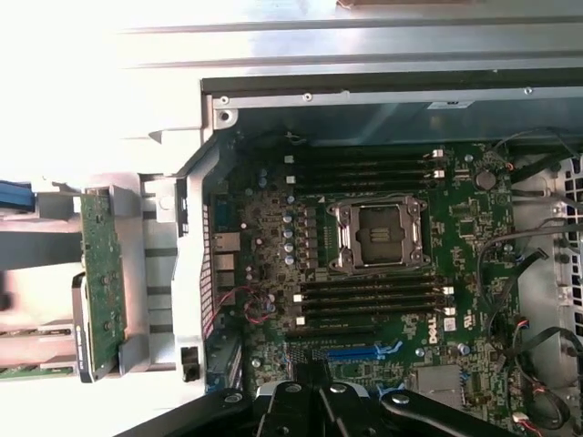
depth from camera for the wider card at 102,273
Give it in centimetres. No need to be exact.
Estimated at 31 centimetres.
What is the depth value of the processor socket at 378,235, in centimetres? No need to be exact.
36 centimetres, roughly.
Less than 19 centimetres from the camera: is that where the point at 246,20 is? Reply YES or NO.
NO
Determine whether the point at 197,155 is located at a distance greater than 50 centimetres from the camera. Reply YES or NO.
NO
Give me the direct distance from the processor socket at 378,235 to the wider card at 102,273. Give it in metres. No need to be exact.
Best guess: 0.26 metres.
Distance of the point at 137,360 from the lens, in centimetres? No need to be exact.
Roughly 35 centimetres.
